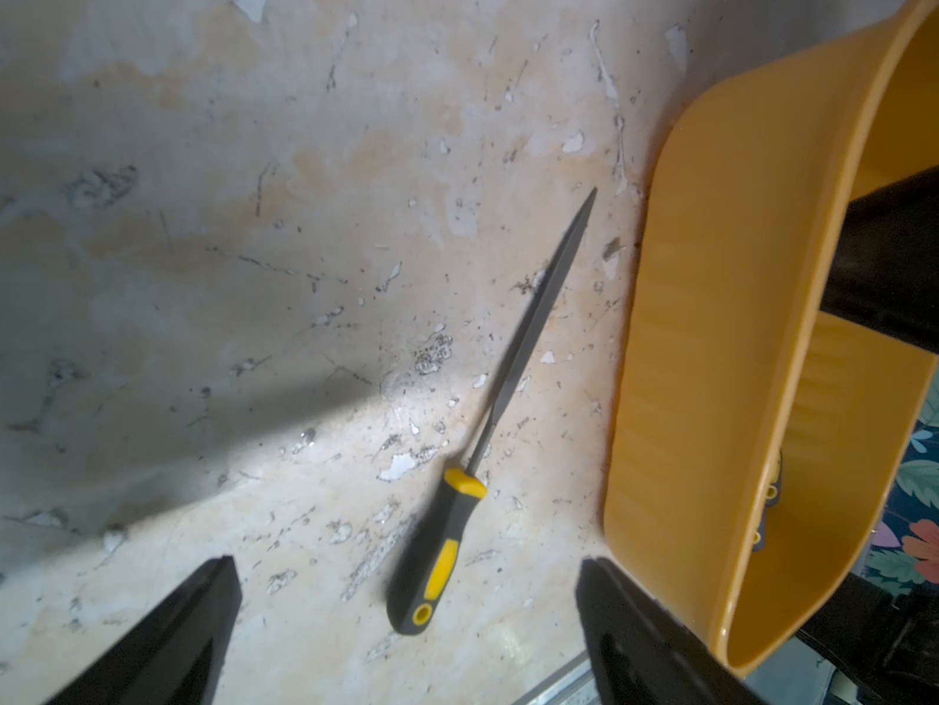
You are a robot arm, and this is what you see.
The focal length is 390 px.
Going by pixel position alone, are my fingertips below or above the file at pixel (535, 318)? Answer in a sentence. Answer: The fingertips appear below the file at pixel (535, 318) in the photo.
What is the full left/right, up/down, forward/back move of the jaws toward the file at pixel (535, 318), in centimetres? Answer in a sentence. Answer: Move the gripper 4.6 centimeters right, 3.1 centimeters up and 7.9 centimeters forward.
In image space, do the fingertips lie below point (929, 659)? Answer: No.
